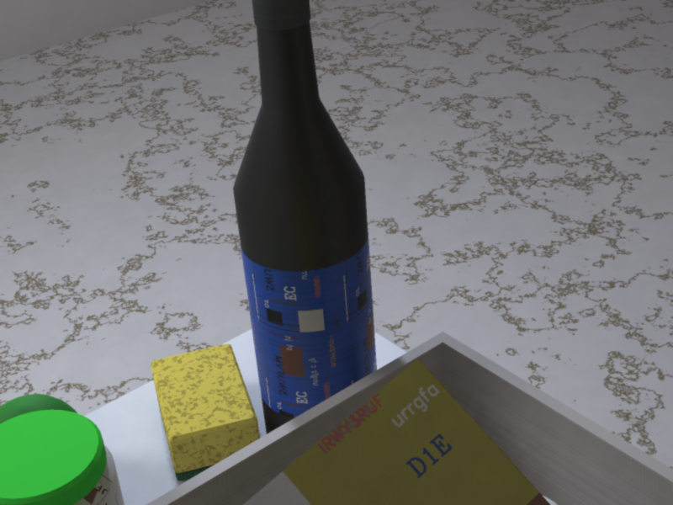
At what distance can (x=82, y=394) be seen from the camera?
1.907 m

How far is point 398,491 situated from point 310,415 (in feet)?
0.568

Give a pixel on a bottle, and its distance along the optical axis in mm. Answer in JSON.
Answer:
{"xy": [301, 230], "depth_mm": 603}

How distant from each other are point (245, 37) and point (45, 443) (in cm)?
286.3

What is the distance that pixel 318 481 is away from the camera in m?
0.455

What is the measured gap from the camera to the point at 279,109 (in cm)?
58.9

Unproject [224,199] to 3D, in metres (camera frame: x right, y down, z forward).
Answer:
(-0.253, -0.119, 2.468)

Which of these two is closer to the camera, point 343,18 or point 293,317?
point 293,317

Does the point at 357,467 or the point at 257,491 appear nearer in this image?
the point at 357,467

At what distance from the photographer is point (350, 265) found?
2.060ft

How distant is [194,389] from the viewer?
2.348 ft

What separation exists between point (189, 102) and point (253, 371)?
7.341ft

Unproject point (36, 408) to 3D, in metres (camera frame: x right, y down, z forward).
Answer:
(-0.182, 0.095, 0.663)

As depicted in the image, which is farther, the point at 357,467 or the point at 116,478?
the point at 116,478

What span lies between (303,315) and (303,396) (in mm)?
61

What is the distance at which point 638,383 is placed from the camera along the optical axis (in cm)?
182.8

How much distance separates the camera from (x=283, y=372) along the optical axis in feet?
2.167

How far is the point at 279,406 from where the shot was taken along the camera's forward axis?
67.9 cm
